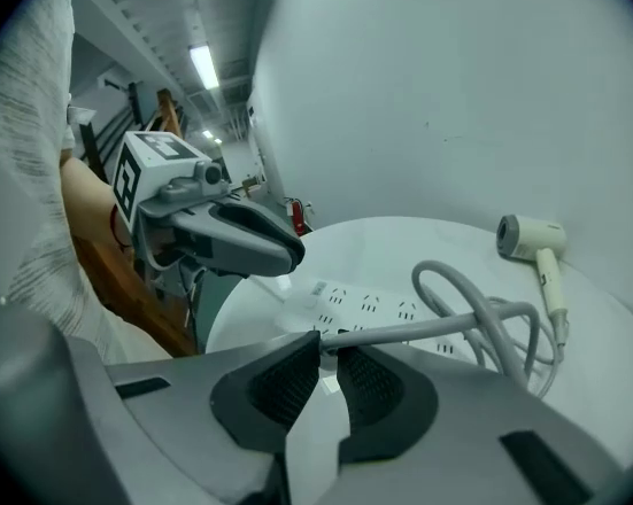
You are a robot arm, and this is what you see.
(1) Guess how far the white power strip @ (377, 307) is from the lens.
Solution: It's 7.5 inches away.
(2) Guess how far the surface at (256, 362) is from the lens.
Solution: It's 2.8 inches away.
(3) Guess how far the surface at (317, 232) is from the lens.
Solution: It's 16.9 inches away.
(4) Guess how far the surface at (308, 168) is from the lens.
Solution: It's 46.4 inches away.
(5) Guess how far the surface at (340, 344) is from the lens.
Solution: It's 3.7 inches away.
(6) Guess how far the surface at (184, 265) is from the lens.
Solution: It's 5.9 inches away.
